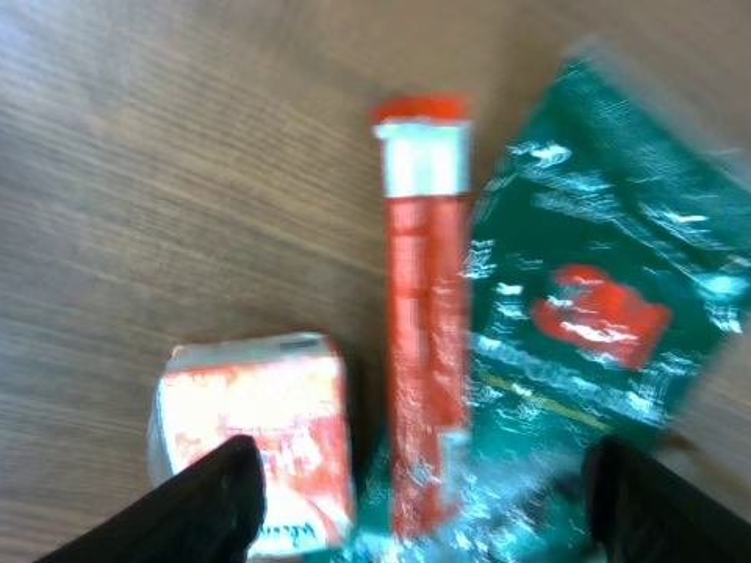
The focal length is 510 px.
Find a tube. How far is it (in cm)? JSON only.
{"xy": [423, 282], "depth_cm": 16.4}
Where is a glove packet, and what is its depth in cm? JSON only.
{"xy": [634, 297], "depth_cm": 19.5}
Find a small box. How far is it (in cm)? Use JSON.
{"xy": [251, 413], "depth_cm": 15.6}
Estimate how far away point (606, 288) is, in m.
0.190
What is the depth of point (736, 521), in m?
0.062
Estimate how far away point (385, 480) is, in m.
0.191
